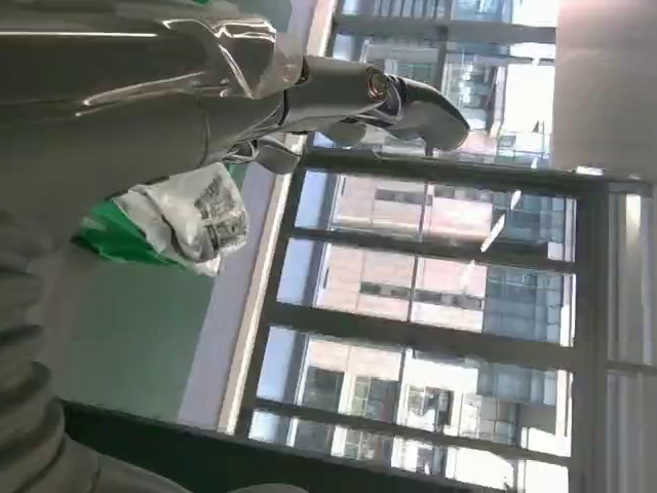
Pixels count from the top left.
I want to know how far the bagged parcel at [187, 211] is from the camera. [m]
Estimated at 0.34 m.
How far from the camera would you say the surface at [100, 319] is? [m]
Somewhere near 0.47 m.
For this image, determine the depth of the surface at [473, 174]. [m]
It's roughly 2.00 m from the lens.
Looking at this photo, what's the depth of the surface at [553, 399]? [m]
I'd estimate 1.68 m.
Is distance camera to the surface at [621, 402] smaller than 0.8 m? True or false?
False
